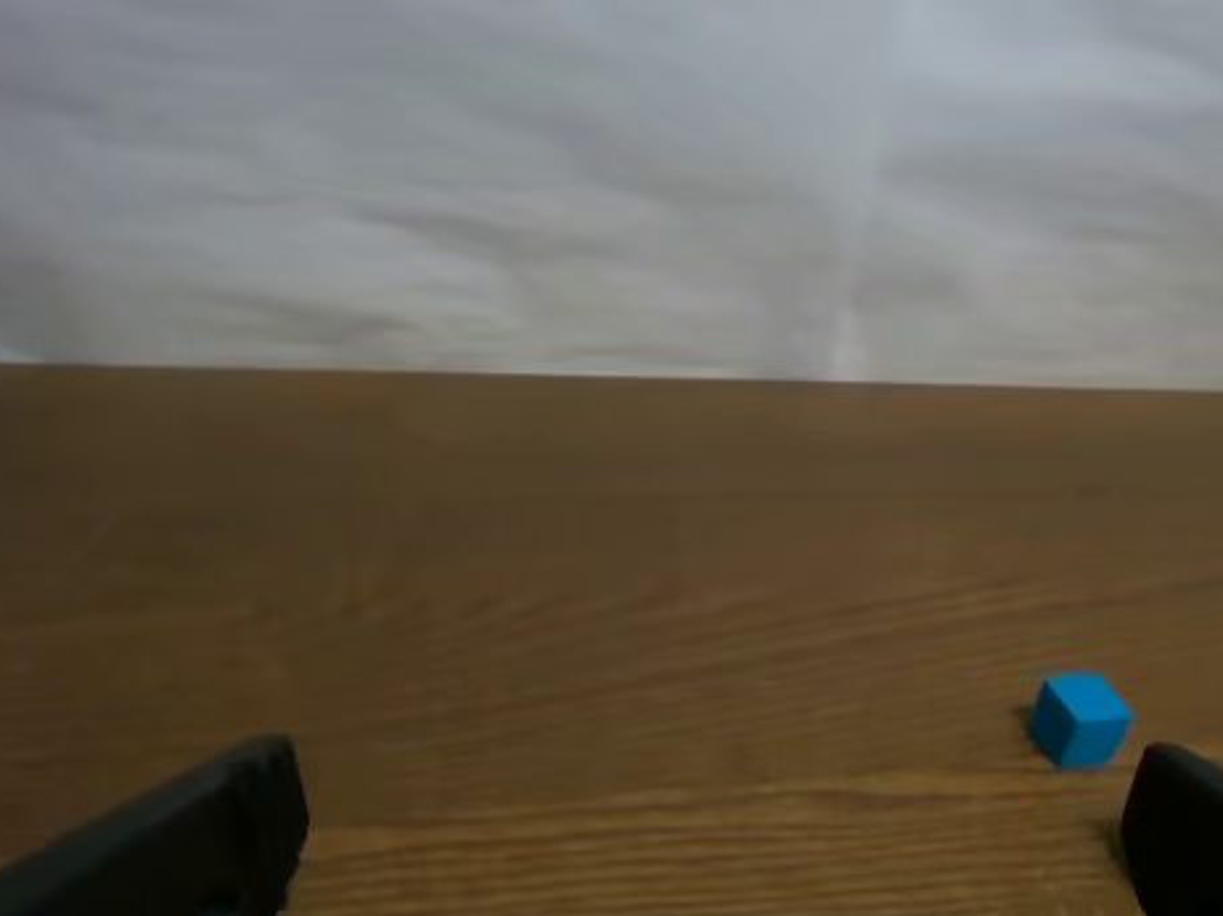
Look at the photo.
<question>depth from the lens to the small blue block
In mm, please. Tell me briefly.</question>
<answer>Roughly 339 millimetres.</answer>
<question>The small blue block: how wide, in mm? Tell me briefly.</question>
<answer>About 39 millimetres.</answer>
